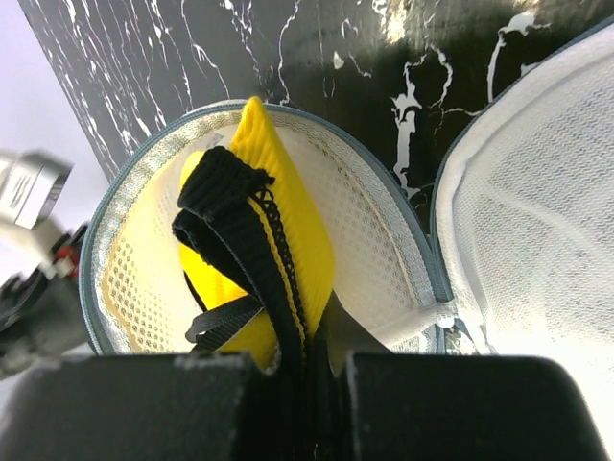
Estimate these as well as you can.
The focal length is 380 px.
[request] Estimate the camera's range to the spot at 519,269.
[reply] 5.3 inches
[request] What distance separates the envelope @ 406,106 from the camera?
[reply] envelope not found
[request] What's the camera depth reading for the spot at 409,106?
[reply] 5.5 inches
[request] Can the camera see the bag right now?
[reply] yes
